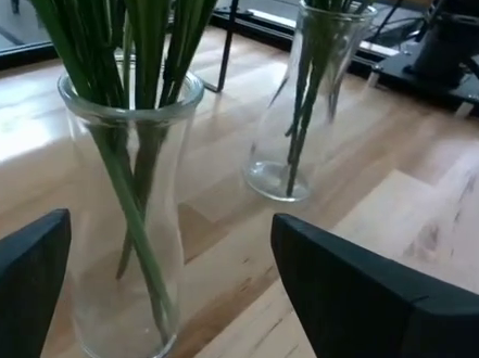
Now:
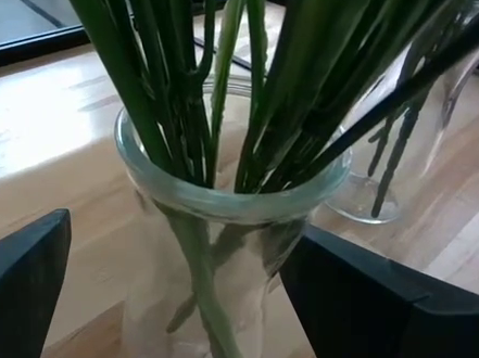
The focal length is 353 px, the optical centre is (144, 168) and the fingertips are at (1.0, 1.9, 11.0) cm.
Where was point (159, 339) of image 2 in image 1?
[110, 287]
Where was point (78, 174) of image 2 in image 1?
[35, 169]
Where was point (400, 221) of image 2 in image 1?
[309, 200]
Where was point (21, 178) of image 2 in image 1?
out of view
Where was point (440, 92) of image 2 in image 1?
[325, 89]
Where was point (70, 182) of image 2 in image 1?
[27, 176]
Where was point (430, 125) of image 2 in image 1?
[322, 117]
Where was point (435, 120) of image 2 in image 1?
[325, 114]
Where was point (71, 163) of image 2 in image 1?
[28, 160]
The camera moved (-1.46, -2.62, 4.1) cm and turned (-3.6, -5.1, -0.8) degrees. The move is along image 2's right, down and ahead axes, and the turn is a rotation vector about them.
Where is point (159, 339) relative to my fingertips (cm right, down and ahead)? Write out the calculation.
In image 1: (110, 287)
Lens distortion: small
Without the rotation = (110, 287) rotated by (3.6, 5.1, 0.8) degrees = (140, 262)
Parallax in y = 262 − 339 = -77 px
Pixels from centre = 262 − 168 = 94 px
Depth = (focal length × move down − pixels from centre × move ahead) / parallax = (353 × (-2.62) − 94 × 4.1) / (-77) = (-924.86 − 385.4) / (-77) = -1310.26 / (-77) = 17.0 cm
Right of the camera = (x − centre x) × depth / focal length = (159 − 144) × 17.0 / 353 = 0.7 cm
Down from the camera = (y − centre y) × depth / focal length = (339 − 168) × 17.0 / 353 = 8.2 cm
Offset = (right, down, depth) − fingertips = (0.7, 8.2, 17.0) − (1.0, 1.9, 11.0) = (-0.3, 6.3, 6.0) cm
Between the fingers? no
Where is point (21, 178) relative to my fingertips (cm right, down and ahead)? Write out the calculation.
In image 1: out of view, so can't triangulate
Estimated depth ≈ 26.6 cm
Right of the camera = (x − centre x) × depth / focal length = (21 − 144) × 26.6 / 353 = -9.3 cm
Down from the camera = (y − centre y) × depth / focal length = (178 − 168) × 26.6 / 353 = 0.8 cm
Offset = (right, down, depth) − fingertips = (-9.3, 0.8, 26.6) − (1.0, 1.9, 11.0) = (-10.3, -1.1, 15.6) cm
Between the fingers? no
